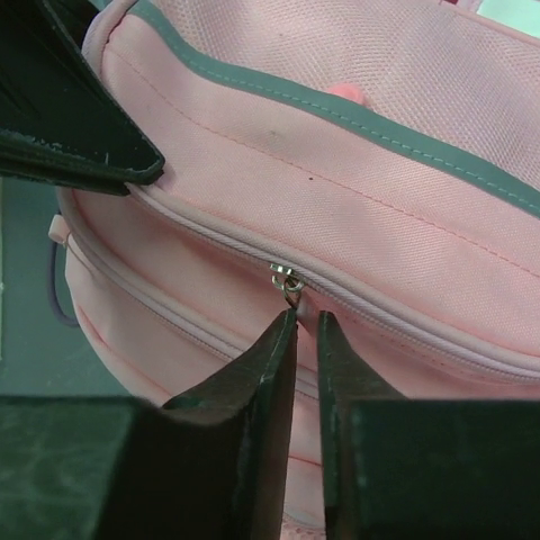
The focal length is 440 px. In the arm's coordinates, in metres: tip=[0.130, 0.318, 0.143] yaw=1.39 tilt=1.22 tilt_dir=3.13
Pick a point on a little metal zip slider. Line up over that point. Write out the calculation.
Little metal zip slider: pixel (286, 280)
Spot straight below the gripper: (308, 322)
Error right in the image ≈ -0.002 m
Error up in the image ≈ 0.012 m
Image right, in the arm's axes = (cos(yaw), sin(yaw)) = (cos(1.39), sin(1.39)) = (0.180, 0.984)
Image up, in the arm's axes = (-sin(yaw), cos(yaw)) = (-0.984, 0.180)
Move = error right × image right + error up × image up = -0.002 × (0.180, 0.984) + 0.012 × (-0.984, 0.180) = (-0.012, 0.000) m
Goal = tip + move = (0.130, 0.318) + (-0.012, 0.000) = (0.118, 0.318) m
Length of the move = √((-0.012)² + 0.000²) = 0.012 m
Lined up already (within 0.02 m)? 0.012 < 0.02, so yes
